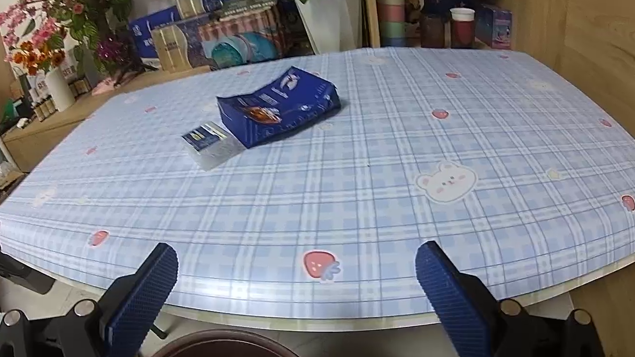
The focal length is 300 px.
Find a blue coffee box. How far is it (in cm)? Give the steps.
Location: (298, 96)
Opposite edges: (225, 126), (330, 82)
Span in the image = sqrt((330 - 225)^2 + (126 - 82)^2) = 114 px
Physical span: about 15.7 cm
Distance = focal length * physical span / span in the image = 300 * 15.7 / 114 = 41.3 cm
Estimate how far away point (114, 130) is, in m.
0.542
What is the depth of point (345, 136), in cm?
36.4
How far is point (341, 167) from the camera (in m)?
0.318
